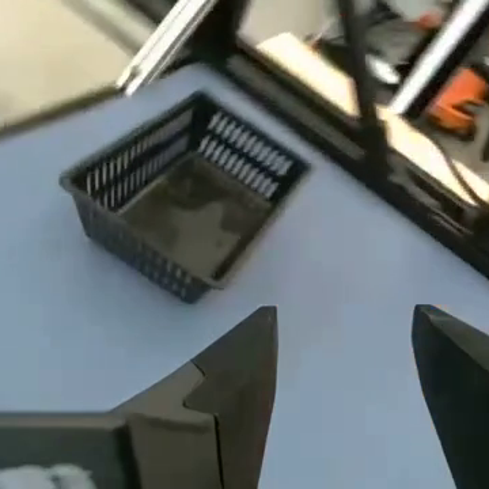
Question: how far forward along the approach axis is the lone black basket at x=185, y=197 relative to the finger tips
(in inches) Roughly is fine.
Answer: 9 in

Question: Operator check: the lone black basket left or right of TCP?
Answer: left

